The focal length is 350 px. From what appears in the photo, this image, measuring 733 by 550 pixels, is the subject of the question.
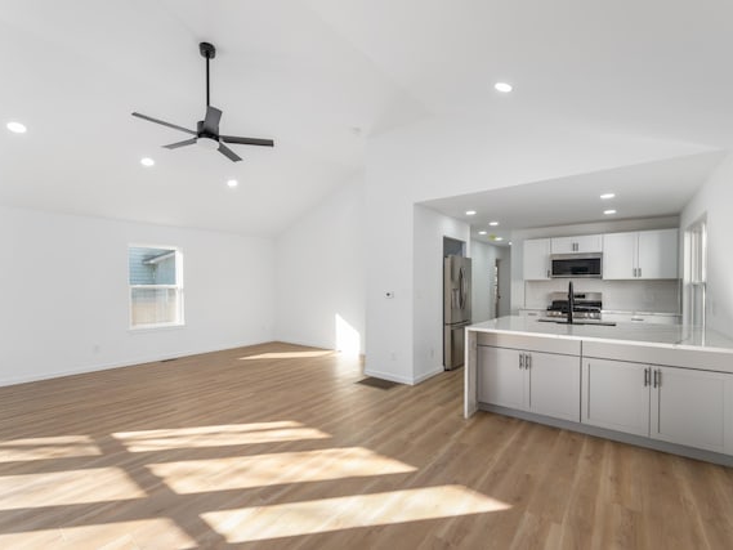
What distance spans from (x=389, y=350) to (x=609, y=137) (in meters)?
3.49

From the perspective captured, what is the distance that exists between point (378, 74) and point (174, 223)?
5.03 metres

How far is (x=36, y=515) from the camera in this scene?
2.17m

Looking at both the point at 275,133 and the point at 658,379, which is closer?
the point at 658,379

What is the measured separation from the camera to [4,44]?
9.96 feet

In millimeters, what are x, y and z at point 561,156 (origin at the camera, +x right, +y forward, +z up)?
(1837, 3360, 1118)

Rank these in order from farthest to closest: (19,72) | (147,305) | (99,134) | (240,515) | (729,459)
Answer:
(147,305)
(99,134)
(19,72)
(729,459)
(240,515)

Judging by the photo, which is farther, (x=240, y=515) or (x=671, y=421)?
(x=671, y=421)

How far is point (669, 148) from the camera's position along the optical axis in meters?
2.82

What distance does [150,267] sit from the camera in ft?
21.6

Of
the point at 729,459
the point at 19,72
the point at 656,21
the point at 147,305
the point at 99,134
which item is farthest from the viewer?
the point at 147,305

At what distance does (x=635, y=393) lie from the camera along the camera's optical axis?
3.04m

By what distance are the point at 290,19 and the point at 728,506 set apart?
445 cm

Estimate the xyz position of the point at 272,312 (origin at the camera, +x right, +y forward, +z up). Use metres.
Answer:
(-2.27, 8.48, -0.90)

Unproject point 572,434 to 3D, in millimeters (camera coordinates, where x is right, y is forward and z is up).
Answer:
(1911, 3299, -1485)

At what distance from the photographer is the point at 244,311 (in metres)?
7.90

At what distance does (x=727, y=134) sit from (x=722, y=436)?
2231 millimetres

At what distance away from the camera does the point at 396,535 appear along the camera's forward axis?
6.57 feet

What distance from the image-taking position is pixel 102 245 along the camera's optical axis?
581cm

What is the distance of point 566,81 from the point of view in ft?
7.00

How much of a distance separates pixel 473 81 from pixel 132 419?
4490mm

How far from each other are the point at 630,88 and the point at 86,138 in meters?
5.50

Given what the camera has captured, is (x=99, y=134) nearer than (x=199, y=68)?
No
